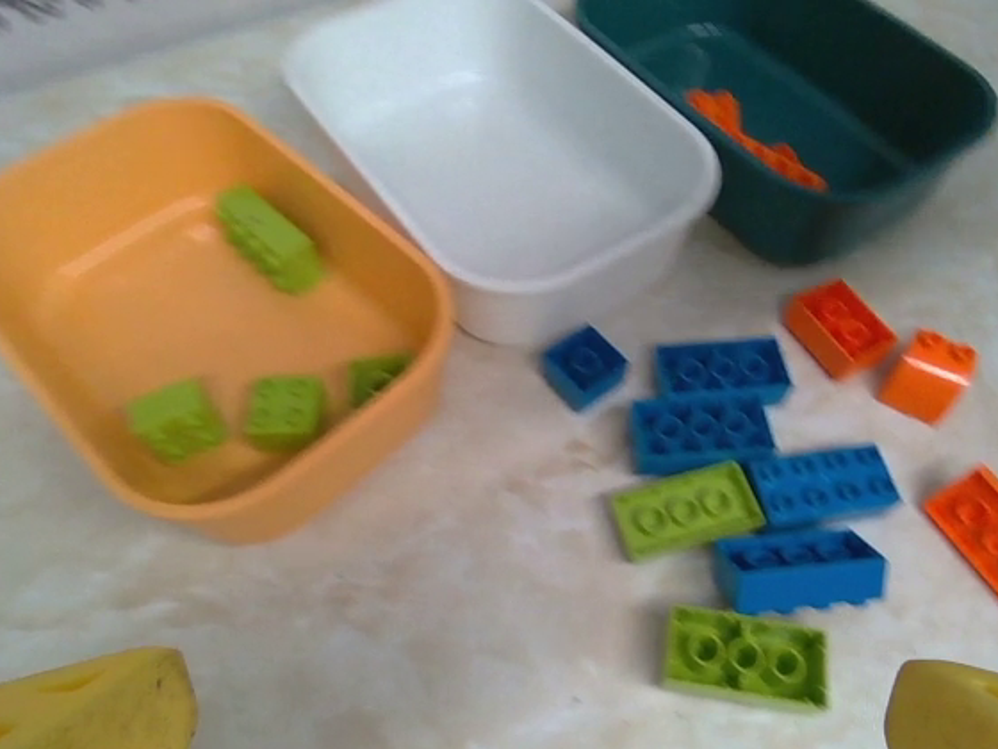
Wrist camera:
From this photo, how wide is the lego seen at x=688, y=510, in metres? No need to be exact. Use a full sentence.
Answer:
The span of the lego seen at x=688, y=510 from edge to edge is 0.03 metres.
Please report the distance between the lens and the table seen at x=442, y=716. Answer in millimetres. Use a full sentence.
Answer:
The table seen at x=442, y=716 appears at a camera distance of 287 millimetres.
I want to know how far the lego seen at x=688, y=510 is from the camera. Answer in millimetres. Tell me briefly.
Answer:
The depth of the lego seen at x=688, y=510 is 323 millimetres.
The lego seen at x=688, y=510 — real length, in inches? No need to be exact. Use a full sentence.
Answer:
Physically, the lego seen at x=688, y=510 is about 3 inches in length.
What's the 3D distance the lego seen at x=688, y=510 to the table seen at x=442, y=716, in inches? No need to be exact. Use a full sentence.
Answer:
As the crow flies, the lego seen at x=688, y=510 to the table seen at x=442, y=716 is 6 inches.
